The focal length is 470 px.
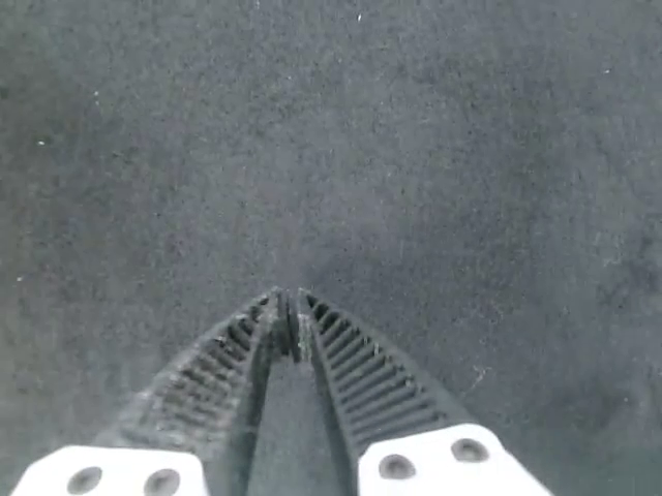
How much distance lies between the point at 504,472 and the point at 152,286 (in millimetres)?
112

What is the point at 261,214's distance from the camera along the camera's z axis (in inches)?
6.05

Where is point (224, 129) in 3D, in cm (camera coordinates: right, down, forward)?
(-3.3, -3.7, 15.5)

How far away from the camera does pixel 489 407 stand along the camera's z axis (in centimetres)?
15.8

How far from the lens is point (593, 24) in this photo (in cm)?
18.0

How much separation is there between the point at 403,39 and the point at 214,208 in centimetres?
9.0

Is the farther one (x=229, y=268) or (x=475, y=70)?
(x=475, y=70)

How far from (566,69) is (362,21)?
3.09 inches

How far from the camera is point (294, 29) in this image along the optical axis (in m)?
0.163

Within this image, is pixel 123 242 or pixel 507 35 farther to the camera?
pixel 507 35

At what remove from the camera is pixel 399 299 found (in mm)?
157

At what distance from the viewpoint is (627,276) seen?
6.68 inches

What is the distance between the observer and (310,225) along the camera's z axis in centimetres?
15.6

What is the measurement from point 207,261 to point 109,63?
0.072 meters

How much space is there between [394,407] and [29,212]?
12.4cm

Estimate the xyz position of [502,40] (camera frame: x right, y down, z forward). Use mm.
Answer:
(65, -74, 174)

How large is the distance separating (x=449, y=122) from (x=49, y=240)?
13.7 cm

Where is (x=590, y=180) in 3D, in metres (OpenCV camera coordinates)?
(0.096, -0.022, 0.172)

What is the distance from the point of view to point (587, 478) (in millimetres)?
160

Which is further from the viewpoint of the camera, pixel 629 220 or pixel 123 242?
pixel 629 220

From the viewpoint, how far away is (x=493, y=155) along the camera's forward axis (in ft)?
0.551
